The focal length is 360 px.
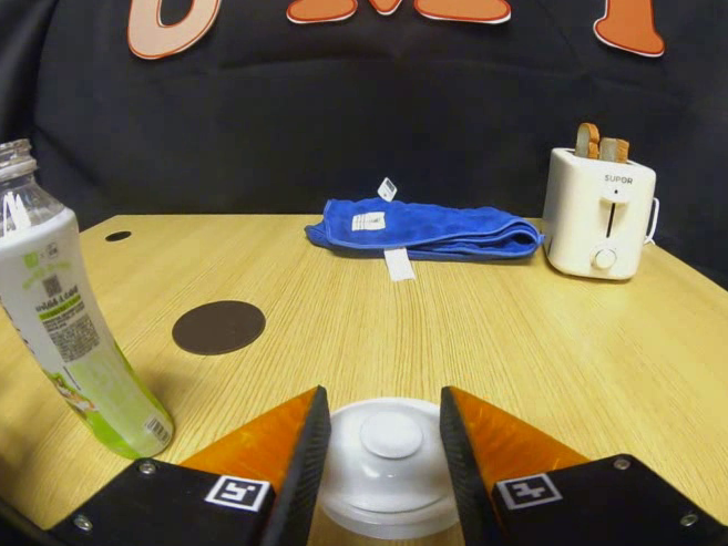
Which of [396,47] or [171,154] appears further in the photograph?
[171,154]

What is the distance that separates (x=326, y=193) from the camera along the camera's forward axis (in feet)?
2.301

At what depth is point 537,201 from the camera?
649 mm

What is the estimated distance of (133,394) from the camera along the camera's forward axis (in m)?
0.152

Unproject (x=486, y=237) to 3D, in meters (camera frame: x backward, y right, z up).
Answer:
(-0.495, 0.180, 0.057)

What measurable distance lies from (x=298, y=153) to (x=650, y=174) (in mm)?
608

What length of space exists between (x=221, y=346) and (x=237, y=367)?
3.5 cm

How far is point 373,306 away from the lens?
0.379 meters

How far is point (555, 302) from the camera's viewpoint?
371 mm

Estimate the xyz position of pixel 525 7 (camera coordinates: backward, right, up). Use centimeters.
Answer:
(-41.3, 29.0, 53.6)

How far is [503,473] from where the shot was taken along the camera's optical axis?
7.7cm

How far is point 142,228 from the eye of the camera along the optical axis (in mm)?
634

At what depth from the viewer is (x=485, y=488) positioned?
2.78 inches

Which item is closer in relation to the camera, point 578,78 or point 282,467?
point 282,467

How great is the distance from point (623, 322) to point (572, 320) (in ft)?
0.213

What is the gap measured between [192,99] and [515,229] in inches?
26.13

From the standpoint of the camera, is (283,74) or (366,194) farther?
(366,194)

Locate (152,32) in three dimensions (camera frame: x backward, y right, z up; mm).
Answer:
(-460, -447, 536)

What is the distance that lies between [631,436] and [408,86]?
0.651m

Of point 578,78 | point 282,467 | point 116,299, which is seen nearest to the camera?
point 282,467

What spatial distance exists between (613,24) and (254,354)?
0.844 m

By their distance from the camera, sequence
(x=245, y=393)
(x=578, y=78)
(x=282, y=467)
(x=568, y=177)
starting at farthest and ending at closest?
(x=578, y=78)
(x=568, y=177)
(x=245, y=393)
(x=282, y=467)

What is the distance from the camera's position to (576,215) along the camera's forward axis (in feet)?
1.304
